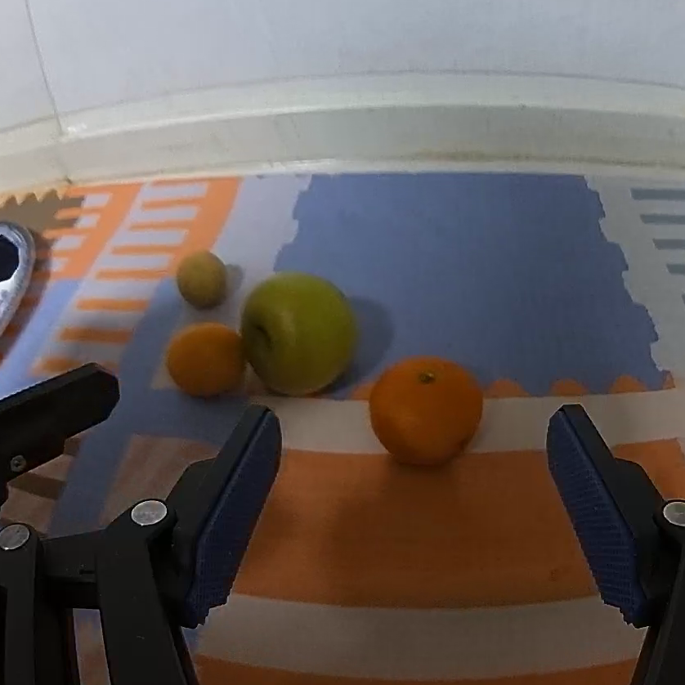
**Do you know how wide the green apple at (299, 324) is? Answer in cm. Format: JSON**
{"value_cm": 4.6}

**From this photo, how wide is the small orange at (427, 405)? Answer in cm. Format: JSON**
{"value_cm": 3.9}

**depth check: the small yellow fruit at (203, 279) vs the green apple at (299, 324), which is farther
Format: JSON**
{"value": "small yellow fruit"}

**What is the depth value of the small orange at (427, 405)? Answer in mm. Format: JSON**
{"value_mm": 166}

